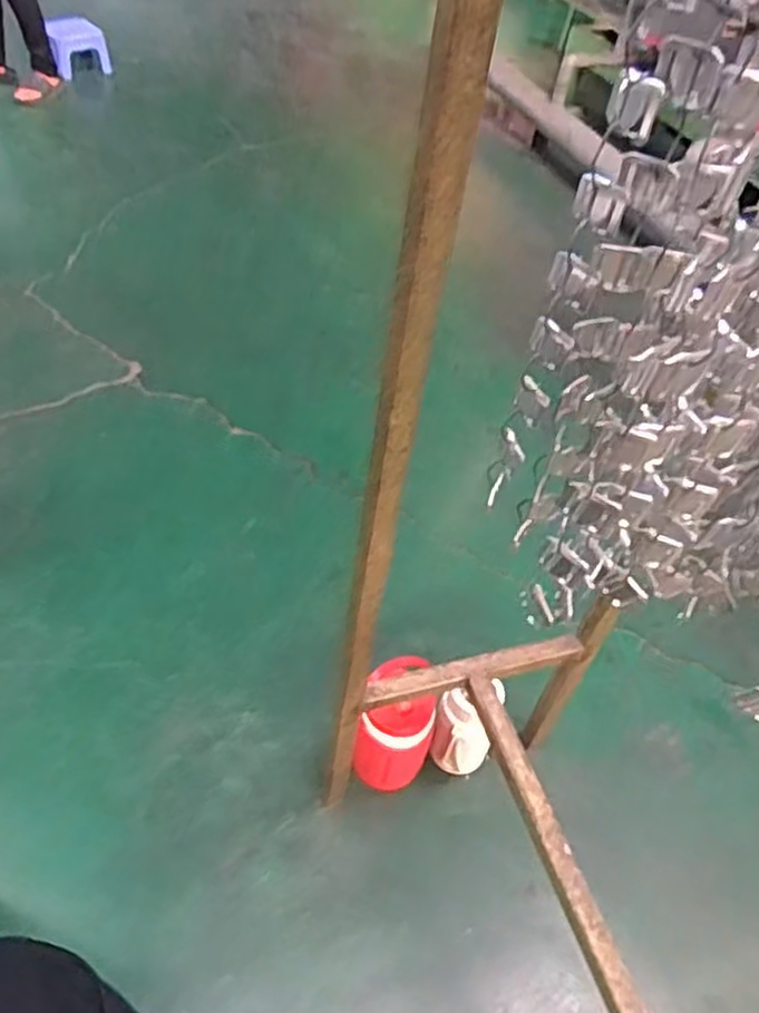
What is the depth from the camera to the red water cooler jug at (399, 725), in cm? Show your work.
Opposite edges: (412, 655), (381, 792)
True size across the line of sight ≈ 22.7 cm
Size in pixels = sqrt((412 - 381)^2 + (792 - 655)^2) = 140 px
Focal length ≈ 790 px
Distance = focal length * true size / size in pixels = 790 * 22.7 / 140 = 128.1 cm
